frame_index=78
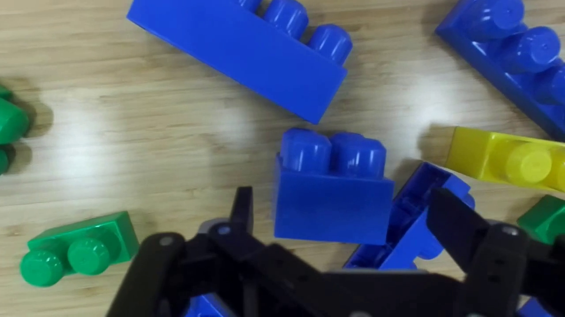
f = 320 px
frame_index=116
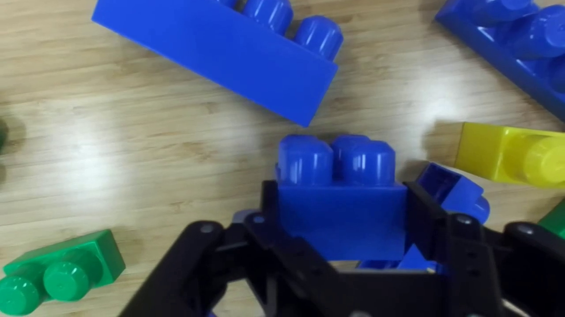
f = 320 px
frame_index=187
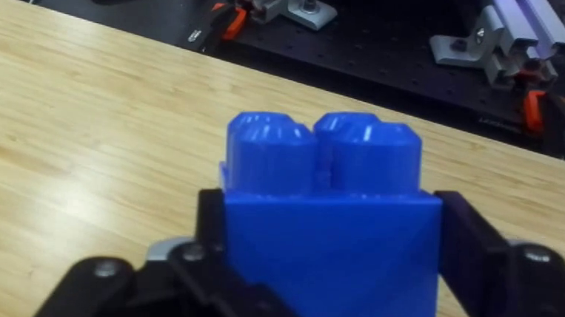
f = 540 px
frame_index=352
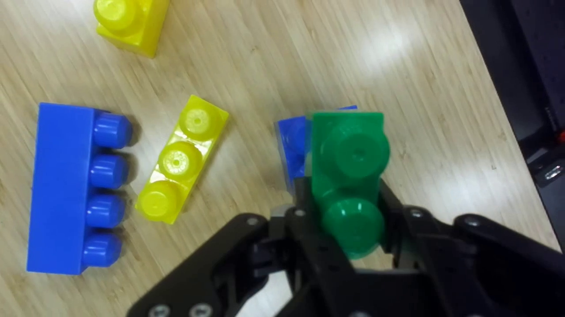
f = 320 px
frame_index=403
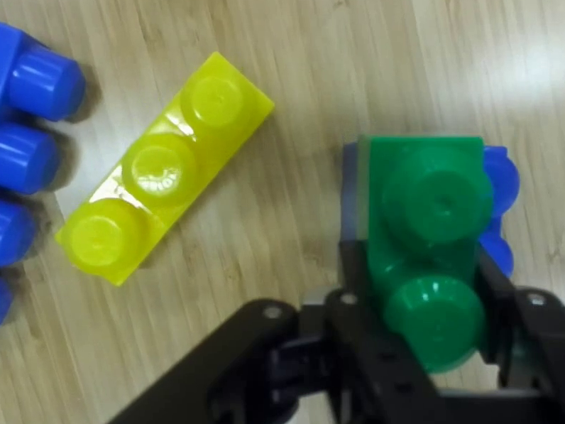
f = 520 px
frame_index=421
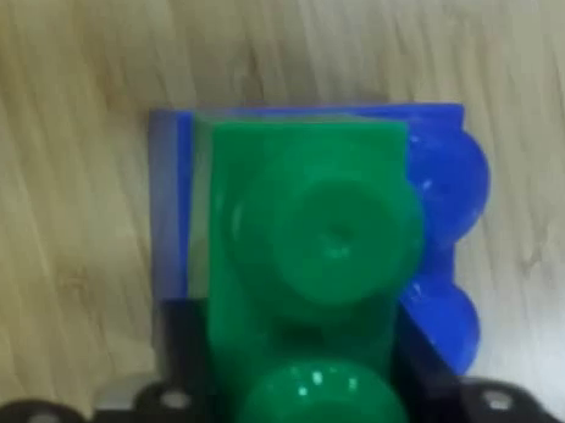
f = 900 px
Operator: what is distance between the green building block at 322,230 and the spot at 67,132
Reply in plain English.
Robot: That's roughly 0.106 m.
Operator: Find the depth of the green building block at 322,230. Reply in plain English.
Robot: I'd estimate 0.129 m.
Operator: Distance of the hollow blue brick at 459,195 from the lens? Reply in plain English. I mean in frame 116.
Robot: Maybe 0.188 m.
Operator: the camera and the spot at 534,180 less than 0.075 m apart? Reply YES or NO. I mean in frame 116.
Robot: NO.
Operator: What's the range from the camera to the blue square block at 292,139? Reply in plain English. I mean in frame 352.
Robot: That's 0.235 m.
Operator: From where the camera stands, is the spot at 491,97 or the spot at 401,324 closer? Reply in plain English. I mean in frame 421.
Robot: The spot at 401,324, it seems.
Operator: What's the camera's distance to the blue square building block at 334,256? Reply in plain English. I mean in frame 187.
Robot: Somewhere near 0.153 m.
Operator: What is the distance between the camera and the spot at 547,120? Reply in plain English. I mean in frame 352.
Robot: Roughly 0.369 m.
